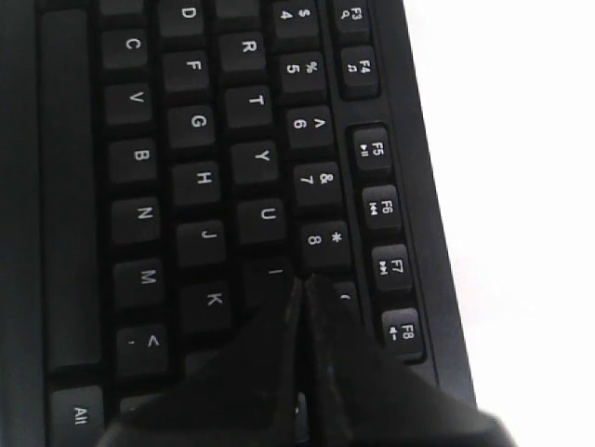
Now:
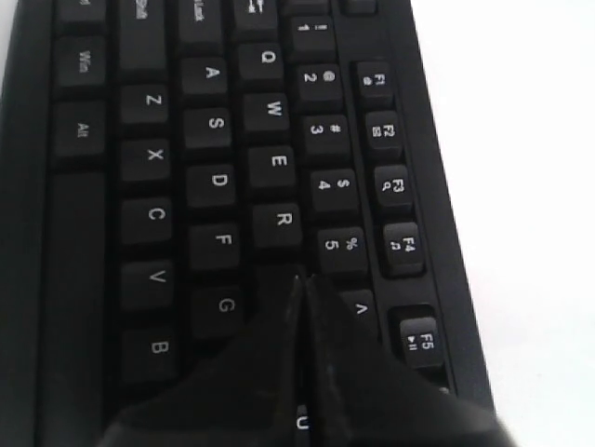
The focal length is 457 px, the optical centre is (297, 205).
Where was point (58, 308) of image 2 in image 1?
[51, 124]
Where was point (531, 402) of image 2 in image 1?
[485, 220]
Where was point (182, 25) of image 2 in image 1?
out of view
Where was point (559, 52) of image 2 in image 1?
out of view
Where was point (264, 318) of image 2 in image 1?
on the gripper
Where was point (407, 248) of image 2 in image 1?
[363, 69]
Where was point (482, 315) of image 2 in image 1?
[442, 145]
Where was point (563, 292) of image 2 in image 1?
[522, 125]
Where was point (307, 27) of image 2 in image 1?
out of view
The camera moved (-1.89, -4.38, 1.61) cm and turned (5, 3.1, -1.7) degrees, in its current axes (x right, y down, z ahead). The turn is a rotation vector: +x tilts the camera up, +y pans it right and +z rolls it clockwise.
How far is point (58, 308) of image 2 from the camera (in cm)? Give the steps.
In image 1: (51, 124)
Lens distortion: small
Without the rotation = (51, 124) rotated by (-5, -3.1, 1.7) degrees = (23, 155)
Shift in y = 155 - 308 = -153 px
Pixels from centre = 155 - 205 = -50 px
Depth = (focal length * move down - pixels from centre * move ahead) / shift = (457 * (-4.38) - (-50) * 1.61) / (-153) = (-2001.66 - (-80.5)) / (-153) = -1921.16 / (-153) = 12.6 cm
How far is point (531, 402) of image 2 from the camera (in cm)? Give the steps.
In image 1: (485, 220)
Lens distortion: small
Without the rotation = (485, 220) rotated by (-5, -3.1, 1.7) degrees = (457, 265)
Shift in y = 265 - 402 = -137 px
Pixels from centre = 265 - 205 = 60 px
Depth = (focal length * move down - pixels from centre * move ahead) / shift = (457 * (-4.38) - 60 * 1.61) / (-137) = (-2001.66 - 96.6) / (-137) = -2098.26 / (-137) = 15.3 cm
